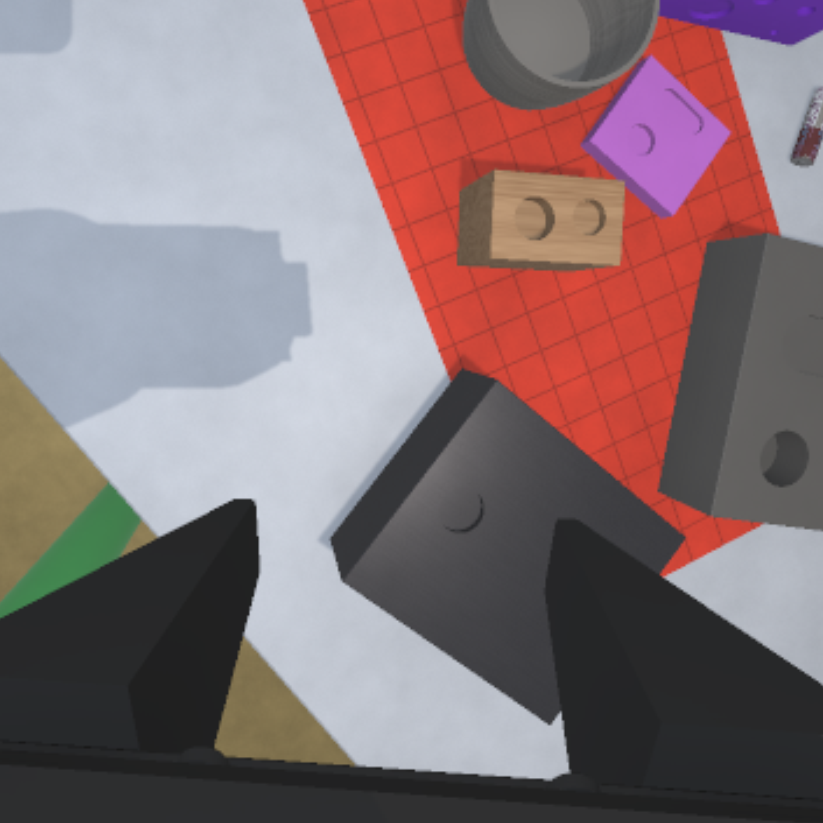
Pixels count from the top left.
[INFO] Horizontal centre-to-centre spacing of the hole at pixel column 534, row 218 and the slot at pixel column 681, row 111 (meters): 0.141
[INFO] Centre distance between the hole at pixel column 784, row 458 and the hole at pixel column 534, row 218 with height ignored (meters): 0.219
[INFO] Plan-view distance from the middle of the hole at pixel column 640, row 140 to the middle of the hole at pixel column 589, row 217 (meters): 0.081
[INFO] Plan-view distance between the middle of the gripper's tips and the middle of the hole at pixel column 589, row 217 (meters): 0.173
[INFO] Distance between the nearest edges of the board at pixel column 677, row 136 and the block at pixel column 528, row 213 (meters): 0.029
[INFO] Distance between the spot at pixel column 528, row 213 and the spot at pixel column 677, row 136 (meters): 0.133
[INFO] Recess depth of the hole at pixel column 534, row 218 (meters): 0.011
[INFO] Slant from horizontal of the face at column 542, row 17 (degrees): 0
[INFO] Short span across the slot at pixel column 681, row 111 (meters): 0.013
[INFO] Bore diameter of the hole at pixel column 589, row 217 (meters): 0.020
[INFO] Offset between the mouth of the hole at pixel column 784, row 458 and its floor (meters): 0.025
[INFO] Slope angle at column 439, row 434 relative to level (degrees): 89
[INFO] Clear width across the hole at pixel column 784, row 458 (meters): 0.035
